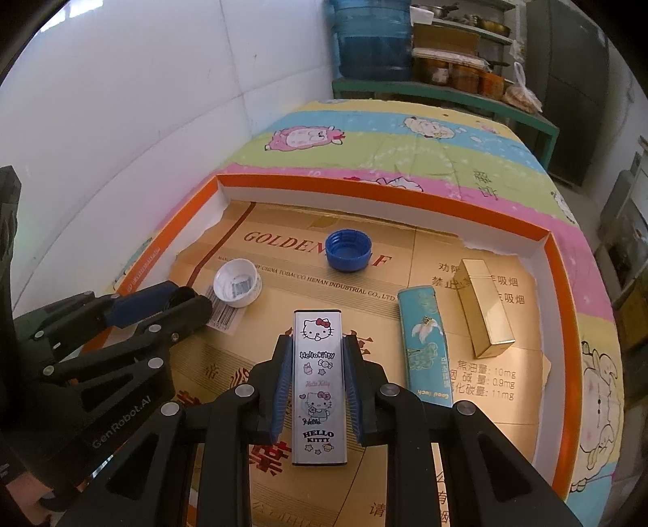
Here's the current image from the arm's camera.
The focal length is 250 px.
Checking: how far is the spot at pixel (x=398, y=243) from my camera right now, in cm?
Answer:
17.4 cm from the camera.
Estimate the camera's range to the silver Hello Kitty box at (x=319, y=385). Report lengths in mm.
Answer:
I'd say 107 mm.
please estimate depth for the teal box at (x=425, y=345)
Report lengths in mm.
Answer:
It's about 113 mm away.
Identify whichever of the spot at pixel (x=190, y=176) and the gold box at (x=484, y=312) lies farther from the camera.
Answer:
That's the spot at pixel (x=190, y=176).
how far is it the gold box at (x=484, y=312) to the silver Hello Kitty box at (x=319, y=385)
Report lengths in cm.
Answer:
Approximately 9.4 cm.
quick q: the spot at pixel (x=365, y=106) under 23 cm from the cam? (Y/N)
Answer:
N
